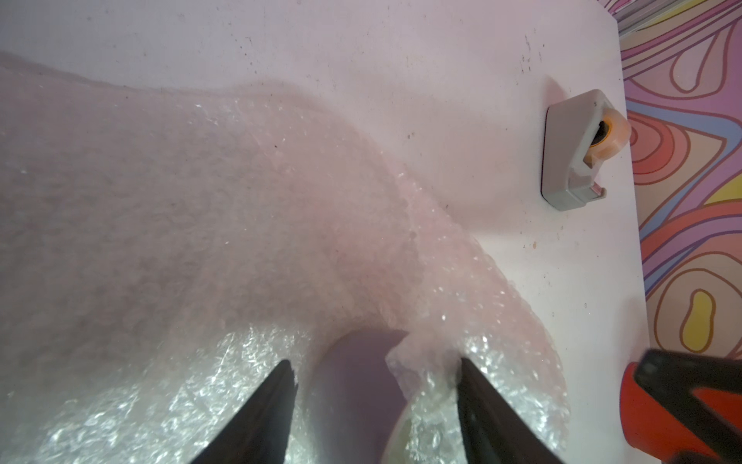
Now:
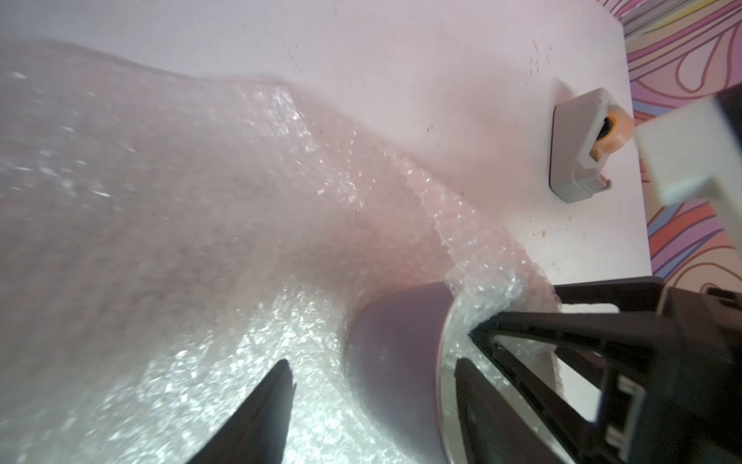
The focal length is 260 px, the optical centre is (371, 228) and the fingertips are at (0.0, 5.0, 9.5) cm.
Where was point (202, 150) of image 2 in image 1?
[127, 171]
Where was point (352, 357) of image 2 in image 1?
[313, 406]
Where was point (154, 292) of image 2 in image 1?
[55, 347]
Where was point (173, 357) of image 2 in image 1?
[82, 424]
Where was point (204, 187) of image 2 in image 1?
[128, 214]
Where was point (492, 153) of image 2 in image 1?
[480, 161]
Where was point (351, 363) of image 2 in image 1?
[311, 412]
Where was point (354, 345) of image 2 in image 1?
[315, 392]
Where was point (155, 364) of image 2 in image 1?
[57, 436]
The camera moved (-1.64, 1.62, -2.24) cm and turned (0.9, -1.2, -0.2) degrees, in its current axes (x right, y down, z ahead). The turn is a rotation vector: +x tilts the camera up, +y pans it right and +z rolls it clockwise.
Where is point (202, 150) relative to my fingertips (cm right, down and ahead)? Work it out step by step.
Match in image 1: (127, 171)
Lens distortion: small
With the camera's turn undone = (127, 171) rotated by (-0.9, 1.2, 0.2) degrees = (138, 175)
Parallax in x = 138 - 202 = -64 px
Pixels from centre = 138 - 371 = -233 px
Depth = (focal length * move right - pixels from centre * move ahead) / parallax = (260 * (-1.64) - (-233) * (-2.24)) / (-64) = (-426.4 - 521.92) / (-64) = -948.32 / (-64) = 14.8 cm
Right of the camera ~ -9.7 cm
Down from the camera ~ -4.2 cm
Offset = (right, down, depth) - fingertips = (-9.7, -4.2, 14.8) - (0.0, 5.0, 9.5) = (-9.7, -9.2, 5.3) cm
Would the fingertips close on that exact spot? no
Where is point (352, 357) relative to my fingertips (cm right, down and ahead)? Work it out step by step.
Match in image 1: (313, 406)
Lens distortion: small
With the camera's turn undone = (313, 406) rotated by (-0.9, 1.2, 0.2) degrees = (317, 411)
Parallax in y = 411 - 357 = 54 px
Pixels from centre = 411 - 228 = 183 px
Depth = (focal length * move down - pixels from centre * move ahead) / parallax = (260 * 1.62 - 183 * (-2.24)) / 54 = (421.2 - (-409.92)) / 54 = 831.12 / 54 = 15.4 cm
Right of the camera ~ -1.1 cm
Down from the camera ~ 7.2 cm
Offset = (right, down, depth) - fingertips = (-1.1, 7.2, 15.4) - (0.0, 5.0, 9.5) = (-1.1, 2.2, 5.9) cm
Would the fingertips close on that exact spot? no
